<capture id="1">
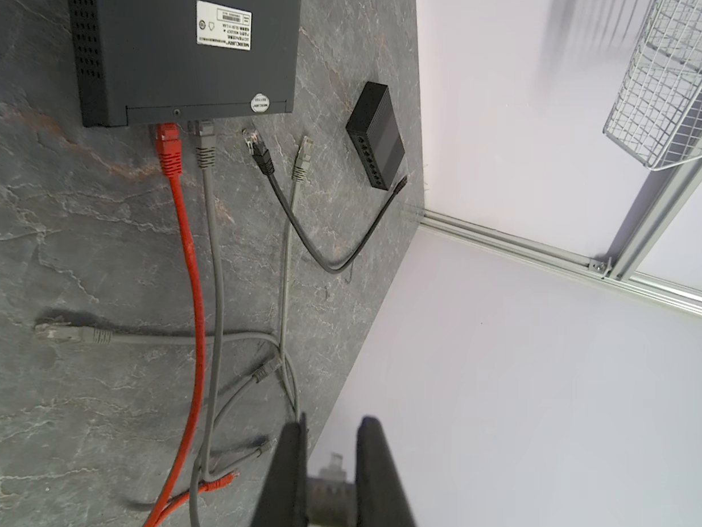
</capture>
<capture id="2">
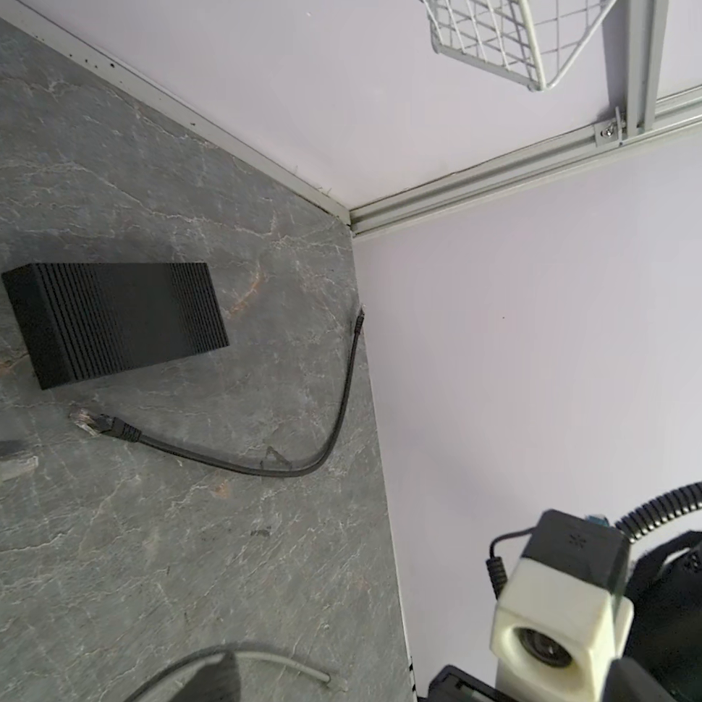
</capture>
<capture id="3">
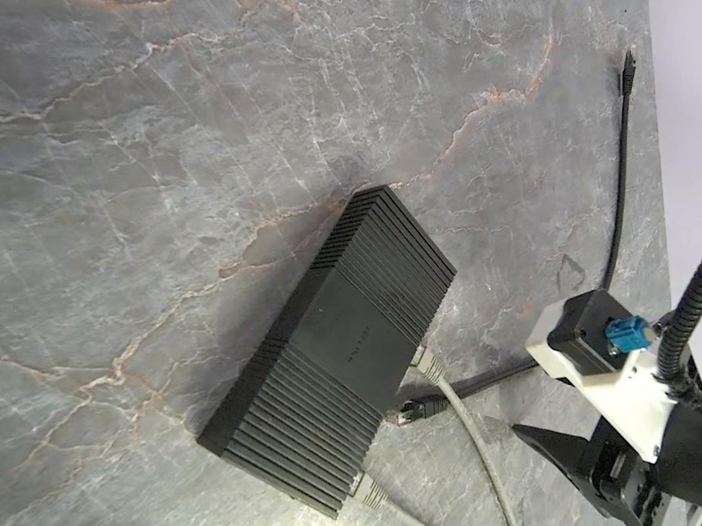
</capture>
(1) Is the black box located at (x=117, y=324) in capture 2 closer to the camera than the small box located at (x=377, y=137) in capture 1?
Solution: yes
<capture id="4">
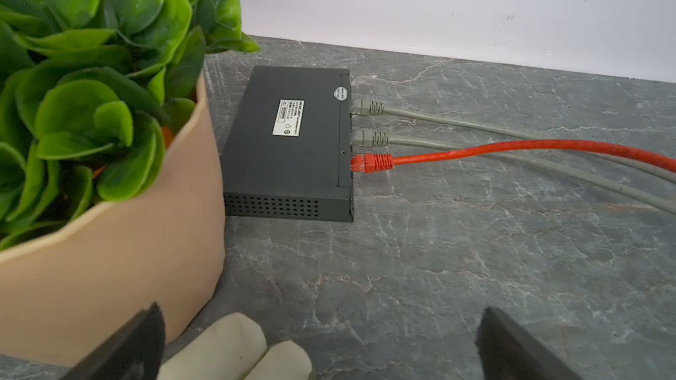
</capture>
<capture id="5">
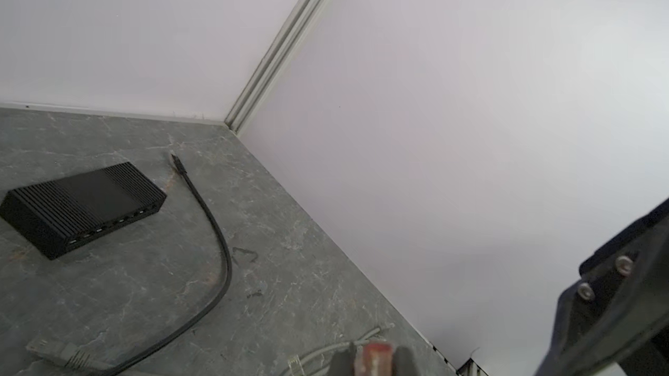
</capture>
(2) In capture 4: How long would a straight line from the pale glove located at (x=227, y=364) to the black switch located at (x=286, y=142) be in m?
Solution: 0.144
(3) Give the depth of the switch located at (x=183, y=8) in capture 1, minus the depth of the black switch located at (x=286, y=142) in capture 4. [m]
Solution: -0.044
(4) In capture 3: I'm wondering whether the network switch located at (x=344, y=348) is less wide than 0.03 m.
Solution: no
